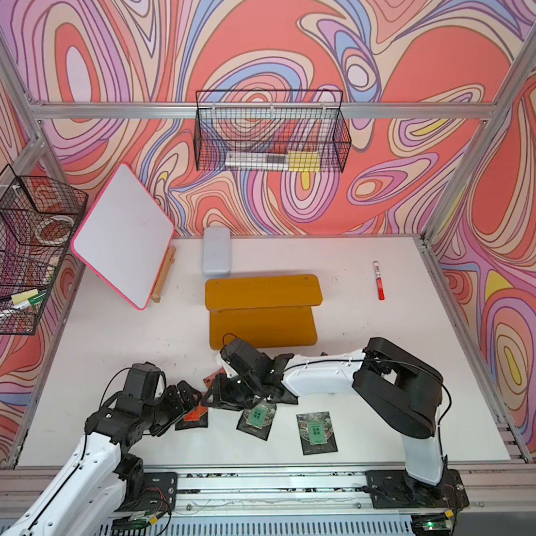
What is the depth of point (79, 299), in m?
1.076
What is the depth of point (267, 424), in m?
0.836
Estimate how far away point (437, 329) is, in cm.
101.2
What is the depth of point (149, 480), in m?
0.754
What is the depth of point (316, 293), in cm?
90.5
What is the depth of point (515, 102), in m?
0.870
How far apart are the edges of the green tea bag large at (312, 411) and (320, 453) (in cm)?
9.0
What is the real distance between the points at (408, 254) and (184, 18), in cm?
94.2
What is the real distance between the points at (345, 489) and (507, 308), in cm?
59.6
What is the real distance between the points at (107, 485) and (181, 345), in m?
0.401
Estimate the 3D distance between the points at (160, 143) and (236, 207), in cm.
31.4
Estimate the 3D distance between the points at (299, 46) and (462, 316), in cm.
88.6
